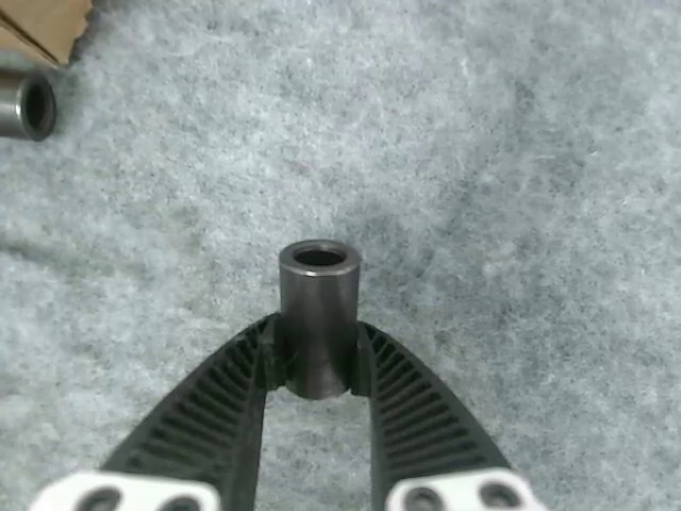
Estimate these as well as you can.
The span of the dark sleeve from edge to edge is 0.02 m.
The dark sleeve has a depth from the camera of 0.11 m.
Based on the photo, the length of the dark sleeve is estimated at 0.04 m.
